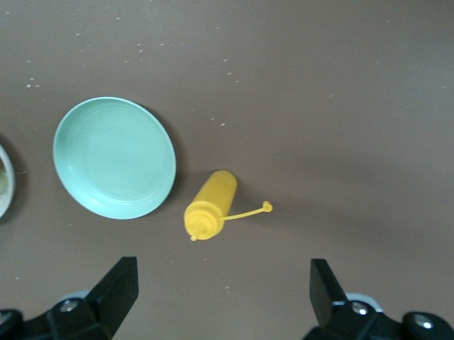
Q: Which side of the fingers is the yellow squeeze bottle at (206,214) on, and how far over, in millimetres?
A: left: 34
Q: Am I, at my fingertips, closer than 870 mm to the mint-green plate at (114,152)? (yes/no)
A: Yes
Q: Tell me the distance from the viewpoint to the yellow squeeze bottle at (206,214). In millimetres, please.
A: 341
